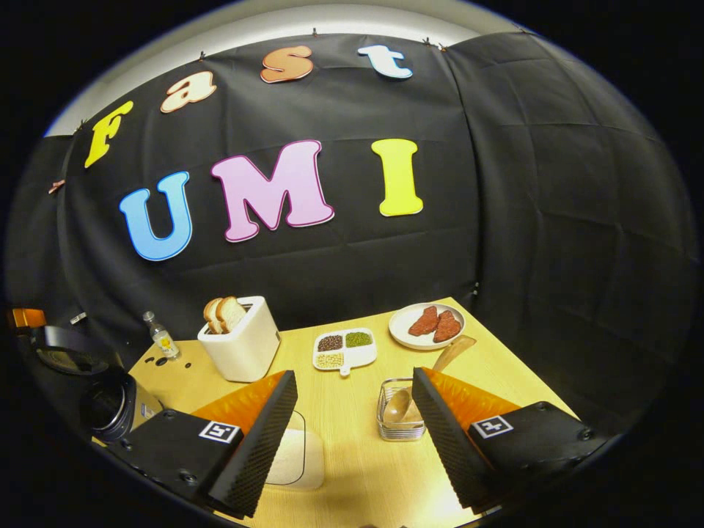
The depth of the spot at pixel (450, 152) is 777 mm.
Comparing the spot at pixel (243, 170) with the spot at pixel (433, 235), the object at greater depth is the spot at pixel (433, 235).
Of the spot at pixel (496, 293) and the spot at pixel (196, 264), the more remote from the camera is the spot at pixel (496, 293).
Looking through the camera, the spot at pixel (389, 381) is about 331 mm away.
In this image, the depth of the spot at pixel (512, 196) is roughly 719 mm.
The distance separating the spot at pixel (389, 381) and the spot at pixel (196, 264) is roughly 720 mm.
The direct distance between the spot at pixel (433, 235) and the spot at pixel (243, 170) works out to 724 mm.
